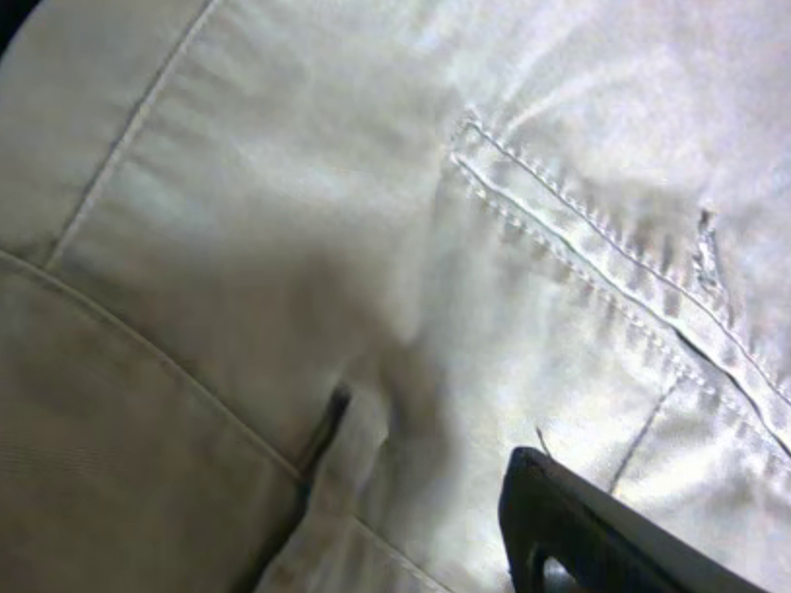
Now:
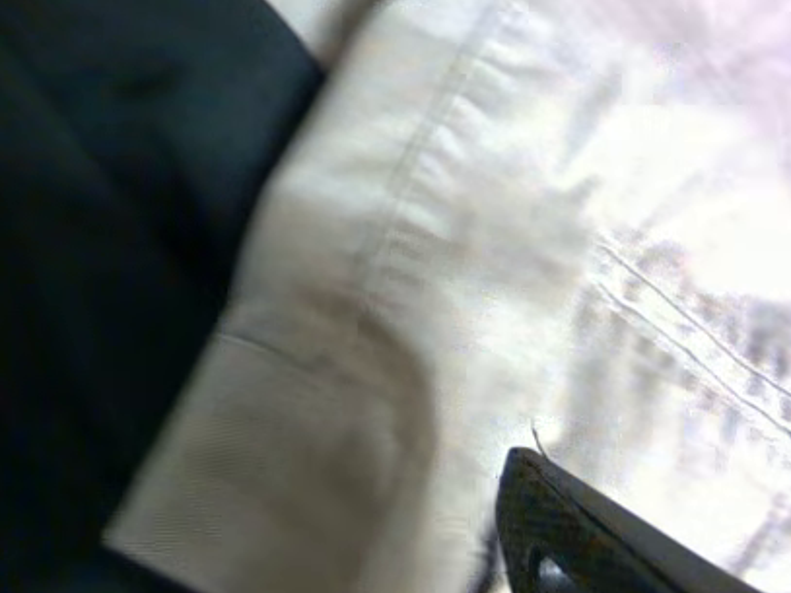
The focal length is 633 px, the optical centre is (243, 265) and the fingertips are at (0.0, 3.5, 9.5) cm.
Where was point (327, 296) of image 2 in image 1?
[68, 159]
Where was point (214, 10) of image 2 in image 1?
out of view
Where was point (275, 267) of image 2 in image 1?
[3, 120]
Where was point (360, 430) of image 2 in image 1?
[98, 331]
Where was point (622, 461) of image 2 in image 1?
[480, 368]
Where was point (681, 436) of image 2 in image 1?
[551, 337]
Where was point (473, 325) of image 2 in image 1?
[280, 199]
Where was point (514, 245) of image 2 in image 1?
[347, 109]
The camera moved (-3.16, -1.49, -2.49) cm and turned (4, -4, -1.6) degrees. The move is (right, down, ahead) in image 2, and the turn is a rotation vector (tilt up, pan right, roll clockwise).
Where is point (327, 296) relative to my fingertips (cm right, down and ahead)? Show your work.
Match in image 1: (68, 159)
Lens distortion: small
Without the rotation = (68, 159) rotated by (-4, 4, 1.6) degrees = (118, 201)
Parallax in x = 118 - 327 = -209 px
Pixels from centre = 118 - 243 = -125 px
Depth = (focal length × move right - pixels from centre × move ahead) / parallax = (633 × (-3.16) - (-125) × (-2.49)) / (-209) = (-2000.28 - 311.25) / (-209) = -2311.53 / (-209) = 11.1 cm
Right of the camera = (x - centre x) × depth / focal length = (327 - 243) × 11.1 / 633 = 1.5 cm
Down from the camera = (y - centre y) × depth / focal length = (296 - 265) × 11.1 / 633 = 0.5 cm
Offset = (right, down, depth) - fingertips = (1.5, 0.5, 11.1) - (0.0, 3.5, 9.5) = (1.5, -3.0, 1.6) cm
Would closing now pinch that exact spot? no
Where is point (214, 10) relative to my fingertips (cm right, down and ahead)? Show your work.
Match in image 1: out of view, so can't triangulate
Depth by eye ≈ 14.4 cm
Right of the camera = (x - centre x) × depth / focal length = (214 - 243) × 14.4 / 633 = -0.7 cm
Down from the camera = (y - centre y) × depth / focal length = (10 - 265) × 14.4 / 633 = -5.8 cm
Offset = (right, down, depth) - fingertips = (-0.7, -5.8, 14.4) - (0.0, 3.5, 9.5) = (-0.7, -9.3, 4.9) cm
Would closing now pinch that exact spot? no
